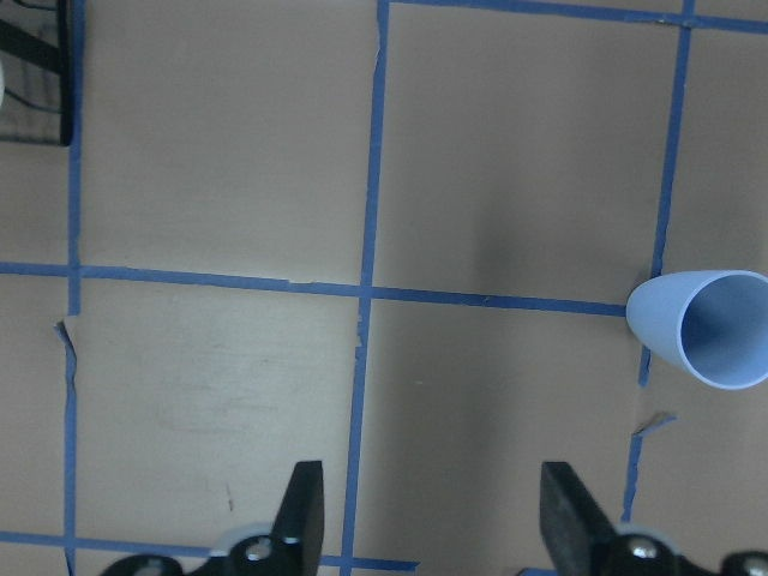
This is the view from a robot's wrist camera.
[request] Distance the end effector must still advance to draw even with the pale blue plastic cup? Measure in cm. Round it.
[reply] 30 cm
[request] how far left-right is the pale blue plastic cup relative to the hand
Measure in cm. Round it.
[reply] 24 cm to the right
